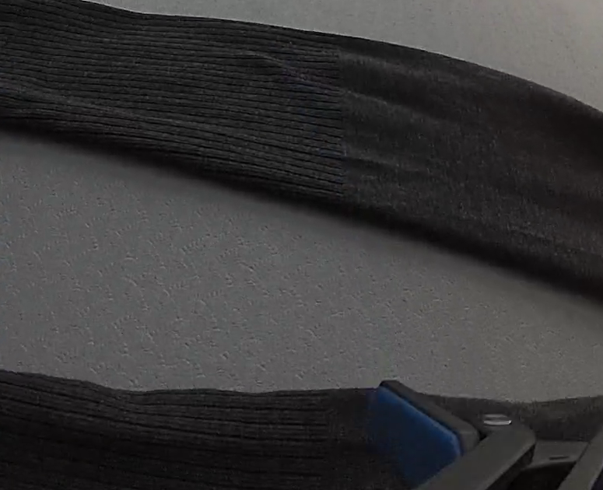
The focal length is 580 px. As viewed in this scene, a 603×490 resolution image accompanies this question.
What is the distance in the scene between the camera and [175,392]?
18.3 centimetres

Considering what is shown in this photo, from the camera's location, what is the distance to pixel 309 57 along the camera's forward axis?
0.984ft

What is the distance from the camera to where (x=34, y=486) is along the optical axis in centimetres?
15.4

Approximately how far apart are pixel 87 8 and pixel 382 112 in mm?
170

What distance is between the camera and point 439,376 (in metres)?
0.216

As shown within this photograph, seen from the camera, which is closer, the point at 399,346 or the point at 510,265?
the point at 399,346

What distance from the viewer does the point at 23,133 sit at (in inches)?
9.58

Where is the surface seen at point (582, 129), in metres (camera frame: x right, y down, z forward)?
(0.164, -0.064, 0.301)

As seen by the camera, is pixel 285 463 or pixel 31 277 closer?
pixel 285 463

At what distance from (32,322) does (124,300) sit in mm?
35

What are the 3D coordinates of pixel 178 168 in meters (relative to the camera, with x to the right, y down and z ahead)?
(-0.053, -0.034, 0.249)

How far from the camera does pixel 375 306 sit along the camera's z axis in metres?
0.229

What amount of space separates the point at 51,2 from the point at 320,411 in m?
0.255

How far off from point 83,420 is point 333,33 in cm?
26.0

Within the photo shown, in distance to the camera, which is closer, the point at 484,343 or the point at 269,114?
the point at 484,343

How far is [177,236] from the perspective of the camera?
0.228 m

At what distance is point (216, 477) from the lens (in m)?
0.169

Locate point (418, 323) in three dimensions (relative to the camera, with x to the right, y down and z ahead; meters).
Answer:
(0.047, 0.031, 0.228)

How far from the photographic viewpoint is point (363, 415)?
18.5cm

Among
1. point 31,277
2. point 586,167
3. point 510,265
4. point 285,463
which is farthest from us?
point 586,167

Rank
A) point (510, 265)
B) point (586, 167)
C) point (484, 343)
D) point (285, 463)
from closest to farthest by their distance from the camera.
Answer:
point (285, 463)
point (484, 343)
point (510, 265)
point (586, 167)

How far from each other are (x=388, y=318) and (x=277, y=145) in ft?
0.299

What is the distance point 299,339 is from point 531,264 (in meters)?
0.116
